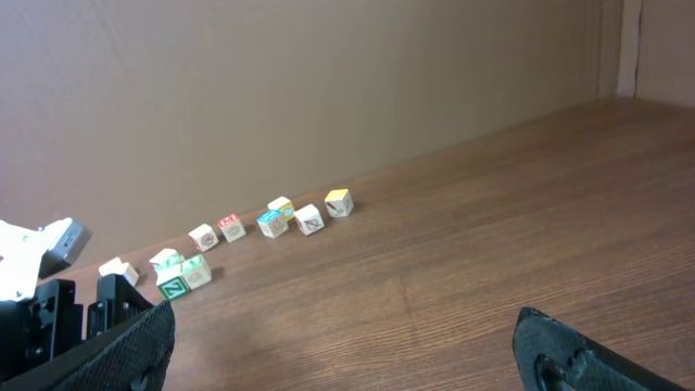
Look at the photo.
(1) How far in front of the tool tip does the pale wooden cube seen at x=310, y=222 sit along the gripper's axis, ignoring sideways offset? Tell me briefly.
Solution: 37.2 centimeters.
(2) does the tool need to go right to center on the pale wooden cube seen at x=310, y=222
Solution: no
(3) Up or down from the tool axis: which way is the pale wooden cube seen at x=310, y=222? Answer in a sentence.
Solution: Move down.
